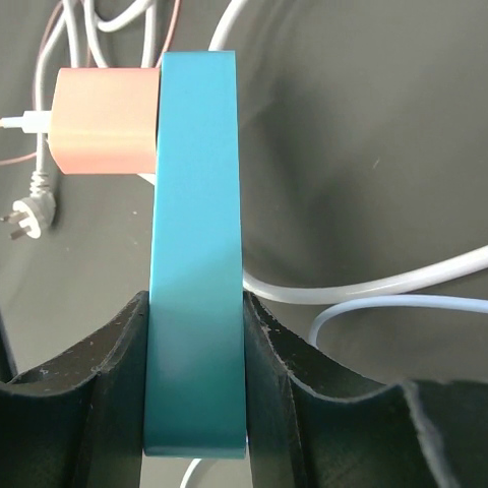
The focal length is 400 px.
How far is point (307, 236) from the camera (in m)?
0.183
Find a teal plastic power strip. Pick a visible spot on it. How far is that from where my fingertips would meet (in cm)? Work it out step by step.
Where the fingertips would meet: at (197, 301), depth ≈ 14.9 cm
Teal plastic power strip: at (194, 416), depth ≈ 11.3 cm
Ahead = object depth - fingertip depth = 11.3 - 14.9 = -3.6 cm
Right of the fingertips ≈ 0.0 cm
Down from the fingertips ≈ 2.8 cm
Distance = √(ahead² + right² + down²) = √((-3.6)² + 0.0² + 2.8²) = 4.6 cm
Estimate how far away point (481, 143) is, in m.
0.139
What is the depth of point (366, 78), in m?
0.169
